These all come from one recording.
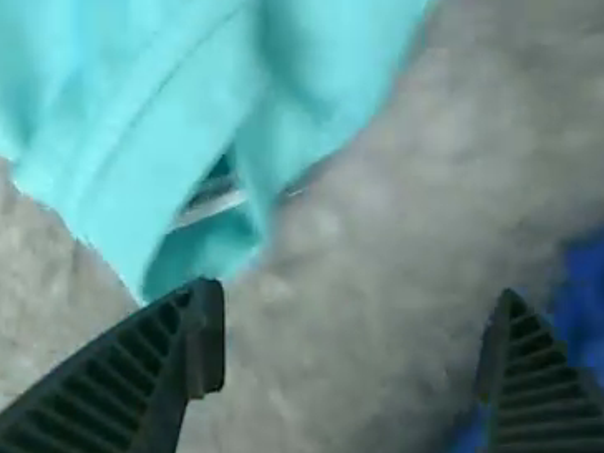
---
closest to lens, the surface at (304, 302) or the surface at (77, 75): The surface at (77, 75)
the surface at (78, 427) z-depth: 9 centimetres
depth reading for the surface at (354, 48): 19 centimetres
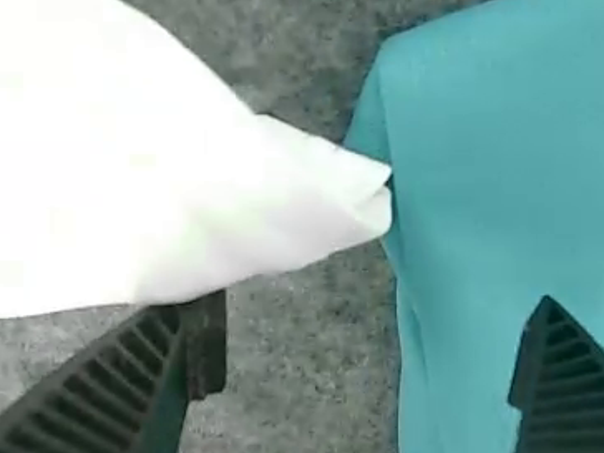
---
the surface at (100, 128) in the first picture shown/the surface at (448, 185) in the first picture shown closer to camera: The surface at (100, 128) in the first picture shown
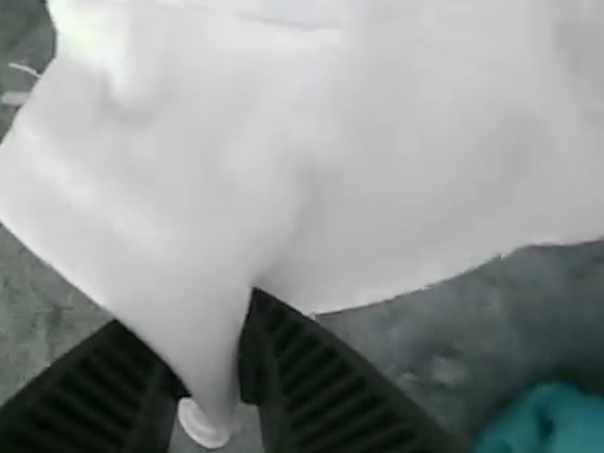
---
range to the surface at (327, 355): 11 centimetres
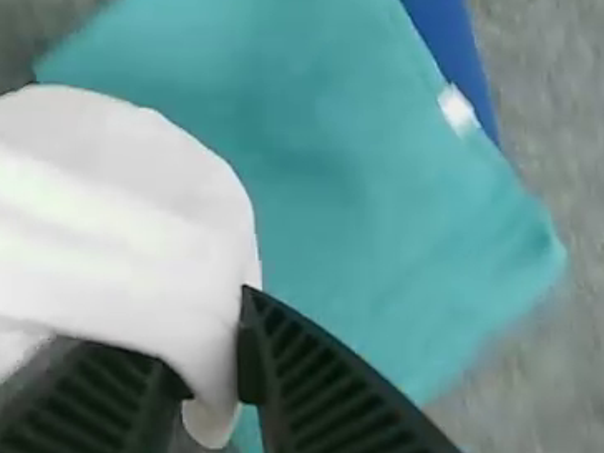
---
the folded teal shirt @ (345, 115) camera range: 27 centimetres
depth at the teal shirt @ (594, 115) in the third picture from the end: 13 centimetres
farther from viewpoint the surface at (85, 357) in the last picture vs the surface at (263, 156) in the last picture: The surface at (263, 156) in the last picture
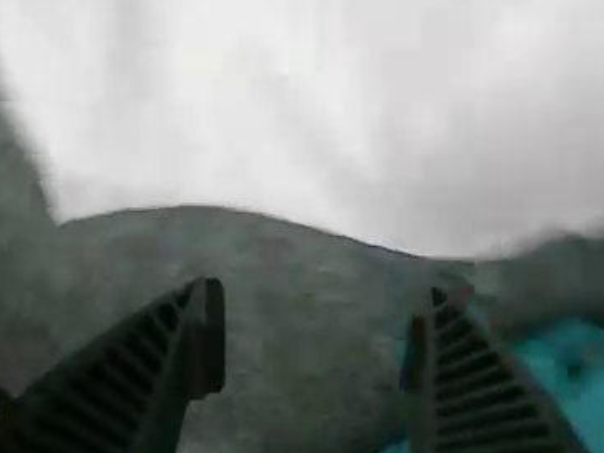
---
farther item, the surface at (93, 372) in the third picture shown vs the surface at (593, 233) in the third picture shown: The surface at (593, 233) in the third picture shown
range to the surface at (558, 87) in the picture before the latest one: 36 centimetres
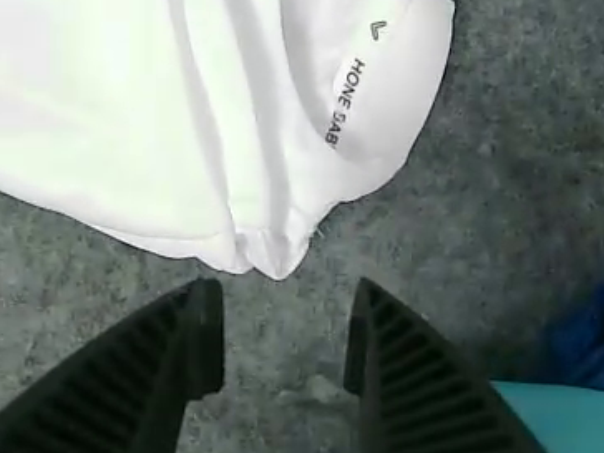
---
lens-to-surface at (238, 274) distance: 23 centimetres
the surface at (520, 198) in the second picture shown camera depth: 14 centimetres
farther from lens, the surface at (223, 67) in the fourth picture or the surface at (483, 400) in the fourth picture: The surface at (483, 400) in the fourth picture
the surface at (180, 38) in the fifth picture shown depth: 17 centimetres
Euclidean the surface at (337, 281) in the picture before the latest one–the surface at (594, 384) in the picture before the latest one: 7 centimetres
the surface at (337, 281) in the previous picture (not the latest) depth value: 21 centimetres
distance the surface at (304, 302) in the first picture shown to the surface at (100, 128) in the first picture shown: 8 centimetres
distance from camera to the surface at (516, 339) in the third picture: 22 centimetres
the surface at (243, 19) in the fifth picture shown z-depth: 17 centimetres
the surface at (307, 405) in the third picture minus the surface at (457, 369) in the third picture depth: -12 centimetres
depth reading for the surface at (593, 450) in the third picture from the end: 34 centimetres
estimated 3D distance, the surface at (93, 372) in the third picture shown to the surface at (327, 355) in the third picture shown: 3 centimetres
